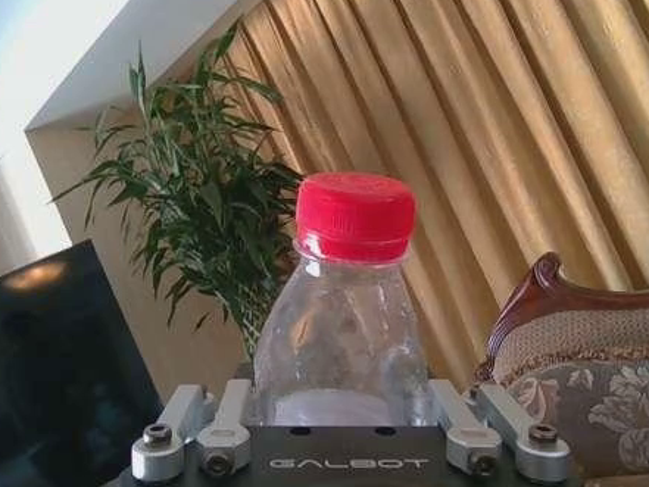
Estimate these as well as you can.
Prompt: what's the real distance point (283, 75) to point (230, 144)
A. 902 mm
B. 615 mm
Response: B.

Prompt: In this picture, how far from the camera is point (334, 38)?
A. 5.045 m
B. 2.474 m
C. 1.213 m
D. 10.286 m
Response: B.

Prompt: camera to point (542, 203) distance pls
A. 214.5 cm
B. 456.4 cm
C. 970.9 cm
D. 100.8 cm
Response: A.

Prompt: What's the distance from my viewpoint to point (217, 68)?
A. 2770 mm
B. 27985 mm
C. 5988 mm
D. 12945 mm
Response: A.

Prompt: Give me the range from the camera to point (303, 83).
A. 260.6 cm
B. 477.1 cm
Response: A.

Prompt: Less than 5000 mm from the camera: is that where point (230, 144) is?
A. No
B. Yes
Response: B.

